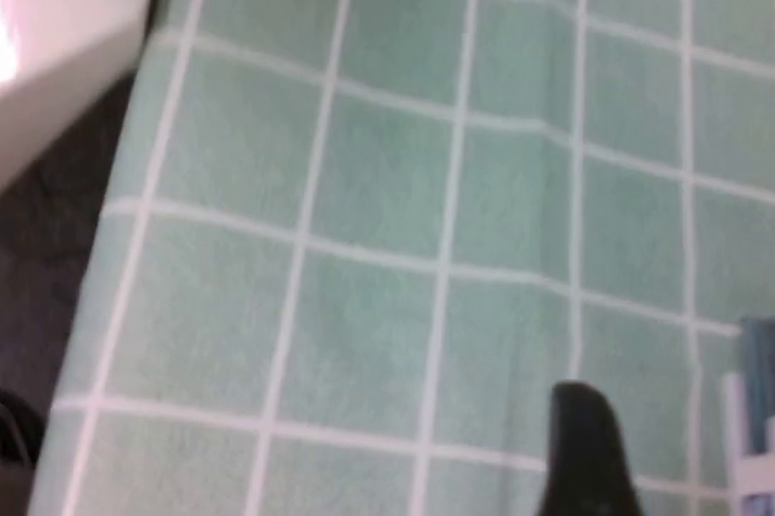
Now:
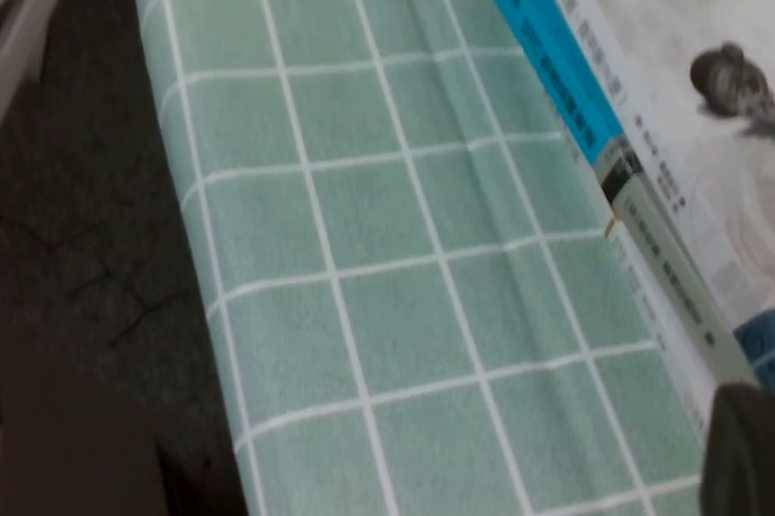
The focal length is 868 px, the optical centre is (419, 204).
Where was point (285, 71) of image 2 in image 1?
out of view
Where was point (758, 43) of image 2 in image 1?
out of view
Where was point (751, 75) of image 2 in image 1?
out of view
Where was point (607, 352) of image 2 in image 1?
out of view
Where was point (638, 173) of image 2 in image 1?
out of view
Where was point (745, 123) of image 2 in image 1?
out of view
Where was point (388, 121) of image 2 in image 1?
out of view
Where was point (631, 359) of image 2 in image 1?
out of view
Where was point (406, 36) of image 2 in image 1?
out of view
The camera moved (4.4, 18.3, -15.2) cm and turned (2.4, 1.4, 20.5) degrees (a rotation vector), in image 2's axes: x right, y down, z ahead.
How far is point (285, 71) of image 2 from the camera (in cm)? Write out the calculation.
Same point in image 1: out of view, so can't triangulate
Depth by eye ≈ 29.3 cm
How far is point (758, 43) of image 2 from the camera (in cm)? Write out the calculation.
Same point in image 1: out of view, so can't triangulate
Depth by eye ≈ 25.1 cm
